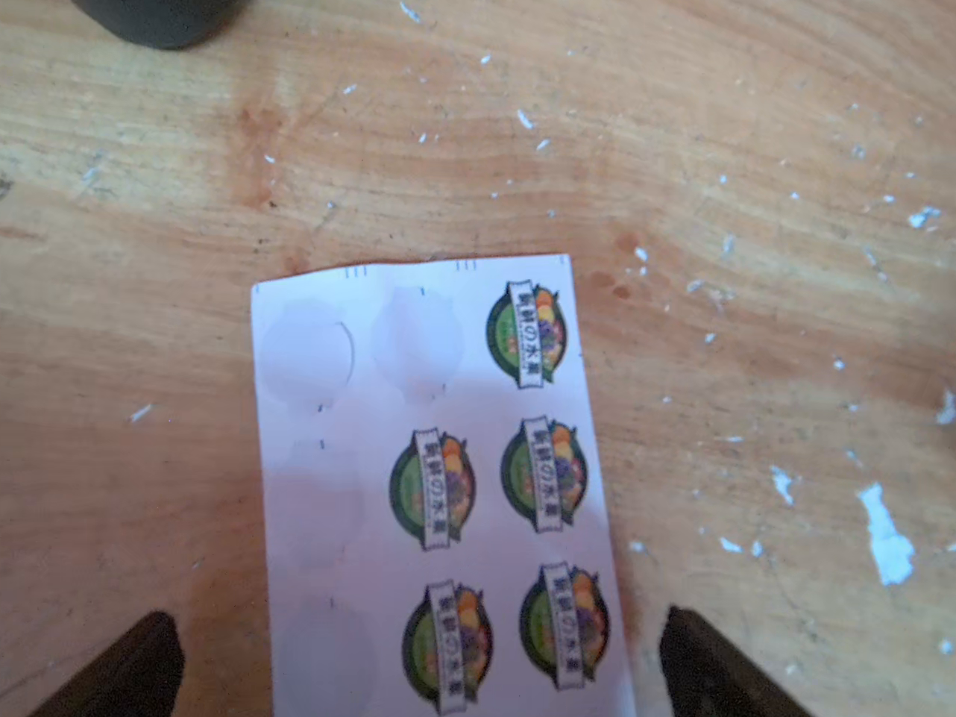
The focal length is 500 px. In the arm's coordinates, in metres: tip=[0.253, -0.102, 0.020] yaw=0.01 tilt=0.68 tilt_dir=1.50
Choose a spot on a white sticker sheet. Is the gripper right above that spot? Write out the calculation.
White sticker sheet: at (311, 525)
Spot straight below the gripper: (412, 624)
Error right in the picture ≈ -0.022 m
Error up in the picture ≈ 0.018 m
Picture right, in the arm's axes = (cos(yaw), sin(yaw)) = (cos(0.01), sin(0.01)) = (1.000, 0.010)
Picture up, in the arm's axes = (-sin(yaw), cos(yaw)) = (-0.010, 1.000)
Move = error right · picture right + error up · picture up = -0.022 · (1.000, 0.010) + 0.018 · (-0.010, 1.000) = (-0.022, 0.018) m
Goal = tip + move = (0.253, -0.102) + (-0.022, 0.018) = (0.231, -0.084) m
Length of the move = √((-0.022)² + 0.018²) = 0.028 m
Lined up (within 0.02 m)? 0.028 ≥ 0.02, so no
